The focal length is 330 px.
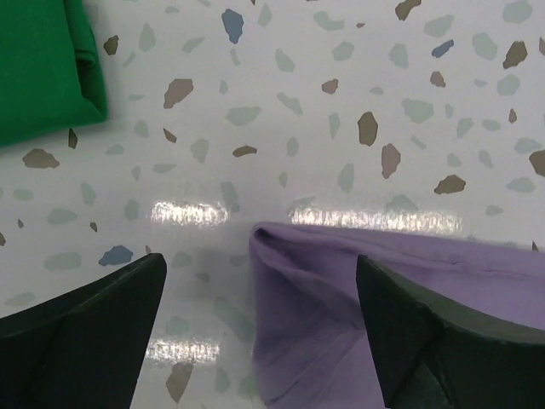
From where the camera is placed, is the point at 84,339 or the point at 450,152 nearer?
the point at 84,339

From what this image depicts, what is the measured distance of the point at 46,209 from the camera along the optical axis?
0.191 metres

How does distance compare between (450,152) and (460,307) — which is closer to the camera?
(460,307)

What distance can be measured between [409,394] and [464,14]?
0.221 meters

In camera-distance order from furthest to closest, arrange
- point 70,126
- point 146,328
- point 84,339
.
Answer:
1. point 70,126
2. point 146,328
3. point 84,339

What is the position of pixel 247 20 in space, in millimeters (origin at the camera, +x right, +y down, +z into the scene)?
(-19, -114, 200)

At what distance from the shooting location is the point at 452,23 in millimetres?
204

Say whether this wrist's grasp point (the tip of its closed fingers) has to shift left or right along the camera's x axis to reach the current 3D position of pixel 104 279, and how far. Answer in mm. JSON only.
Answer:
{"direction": "left", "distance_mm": 49}

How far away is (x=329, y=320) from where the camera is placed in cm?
19.2

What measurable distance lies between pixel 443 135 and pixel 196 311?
18.1cm

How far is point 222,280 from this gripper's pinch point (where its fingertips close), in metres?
0.054

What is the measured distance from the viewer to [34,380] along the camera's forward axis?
6.8cm

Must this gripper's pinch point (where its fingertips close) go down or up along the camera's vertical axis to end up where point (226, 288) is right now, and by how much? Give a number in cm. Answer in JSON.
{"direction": "down", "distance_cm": 2.3}

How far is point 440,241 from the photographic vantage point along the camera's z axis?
197 mm

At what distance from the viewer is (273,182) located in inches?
7.72

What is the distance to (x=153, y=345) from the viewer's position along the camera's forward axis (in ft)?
0.622

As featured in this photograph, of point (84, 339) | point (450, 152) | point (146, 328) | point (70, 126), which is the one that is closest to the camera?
point (84, 339)

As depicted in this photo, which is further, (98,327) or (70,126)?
(70,126)

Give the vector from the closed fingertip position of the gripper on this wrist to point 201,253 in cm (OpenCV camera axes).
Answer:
(-3.6, 0.2, 4.5)

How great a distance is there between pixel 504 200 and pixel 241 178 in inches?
6.29

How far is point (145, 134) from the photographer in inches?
7.69

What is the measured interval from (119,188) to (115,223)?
0.021 m

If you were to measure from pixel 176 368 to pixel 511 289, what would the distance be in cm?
20.3

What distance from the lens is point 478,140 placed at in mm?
201

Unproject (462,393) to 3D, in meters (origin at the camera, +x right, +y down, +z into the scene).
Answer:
(0.037, 0.038, 0.066)

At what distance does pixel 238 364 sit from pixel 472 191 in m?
0.173

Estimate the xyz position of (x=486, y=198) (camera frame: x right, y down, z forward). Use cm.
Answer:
(12.7, -0.6, 19.9)
